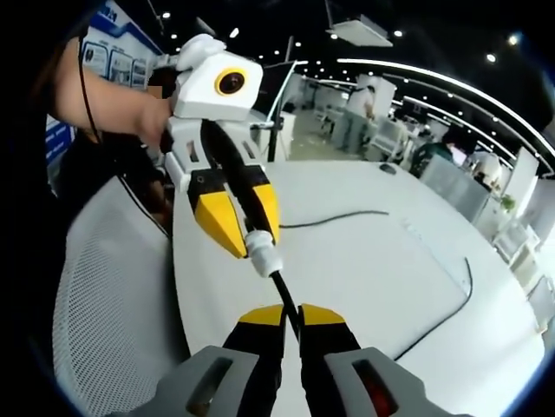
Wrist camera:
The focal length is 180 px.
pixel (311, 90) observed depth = 175.3 in
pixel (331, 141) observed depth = 148.2 in
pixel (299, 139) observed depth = 143.2 in
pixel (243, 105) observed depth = 5.5 in
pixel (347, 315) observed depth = 9.7 in
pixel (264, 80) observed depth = 22.9 in
